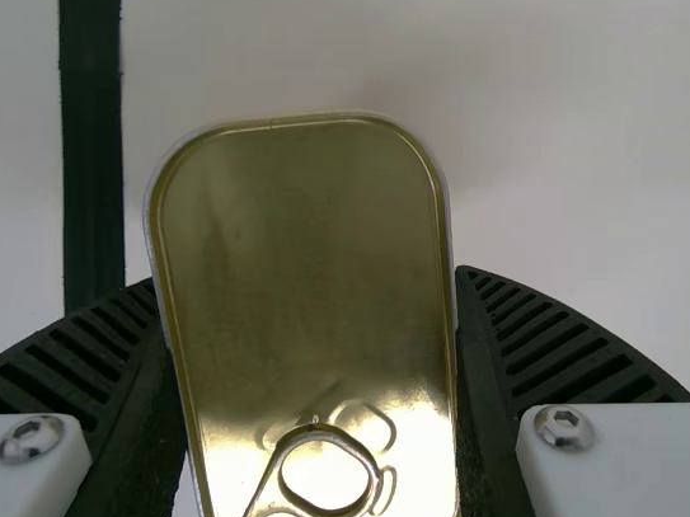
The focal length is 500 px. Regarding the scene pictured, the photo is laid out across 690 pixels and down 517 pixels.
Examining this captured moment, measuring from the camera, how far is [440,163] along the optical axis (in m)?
0.174

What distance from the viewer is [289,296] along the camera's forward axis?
3.61 inches

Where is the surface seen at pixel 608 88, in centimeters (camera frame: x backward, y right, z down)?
(-17.5, 9.5, -6.2)

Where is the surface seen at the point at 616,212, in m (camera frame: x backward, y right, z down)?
(-0.181, 0.101, -0.017)

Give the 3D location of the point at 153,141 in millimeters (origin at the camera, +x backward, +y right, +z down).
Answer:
(-166, -63, -39)

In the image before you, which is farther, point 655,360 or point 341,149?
point 655,360

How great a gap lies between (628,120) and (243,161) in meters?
0.154

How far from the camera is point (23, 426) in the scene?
0.217 ft

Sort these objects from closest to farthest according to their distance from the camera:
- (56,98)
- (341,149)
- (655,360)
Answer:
(341,149) → (56,98) → (655,360)

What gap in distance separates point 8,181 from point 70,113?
3.0cm

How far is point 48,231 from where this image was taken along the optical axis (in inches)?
6.59

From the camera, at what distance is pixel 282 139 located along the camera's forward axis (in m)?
0.088

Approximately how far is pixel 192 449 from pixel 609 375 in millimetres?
74

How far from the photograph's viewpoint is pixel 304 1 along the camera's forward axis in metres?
0.164

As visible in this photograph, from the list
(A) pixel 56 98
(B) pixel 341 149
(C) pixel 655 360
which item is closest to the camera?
(B) pixel 341 149

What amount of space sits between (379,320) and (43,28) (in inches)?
5.85

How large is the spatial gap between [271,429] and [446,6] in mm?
147

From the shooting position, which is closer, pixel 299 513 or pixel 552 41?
pixel 299 513

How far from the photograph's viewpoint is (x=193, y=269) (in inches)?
3.54

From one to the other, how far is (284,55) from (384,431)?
126mm

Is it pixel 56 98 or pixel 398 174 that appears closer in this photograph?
pixel 398 174

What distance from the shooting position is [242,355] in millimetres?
92

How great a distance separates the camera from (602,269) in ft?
0.600
